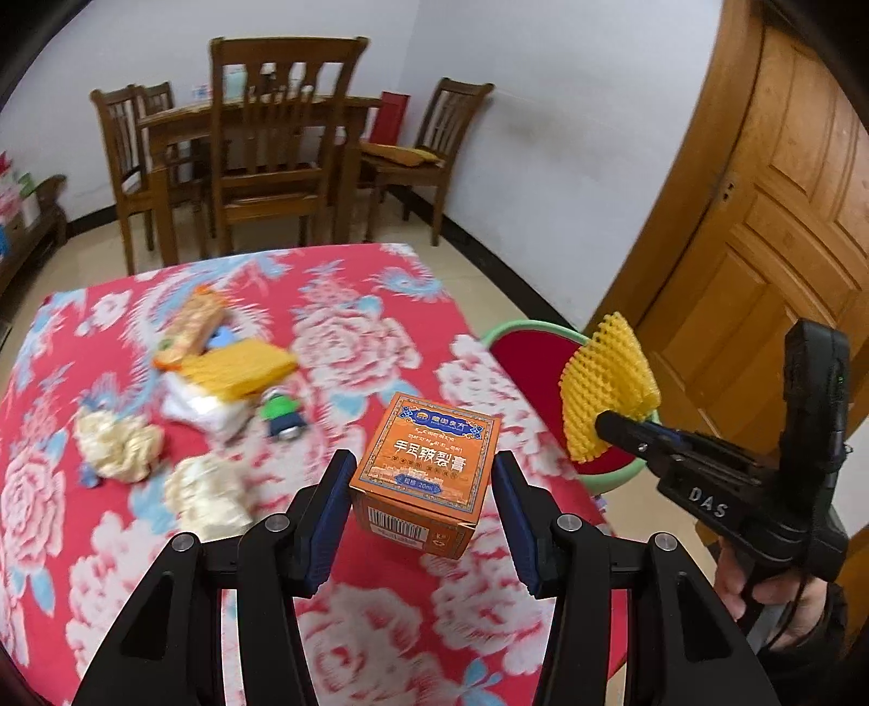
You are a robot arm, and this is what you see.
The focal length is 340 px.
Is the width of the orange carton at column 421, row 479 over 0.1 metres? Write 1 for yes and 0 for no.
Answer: 0
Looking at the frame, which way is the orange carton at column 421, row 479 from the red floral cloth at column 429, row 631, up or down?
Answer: Up.
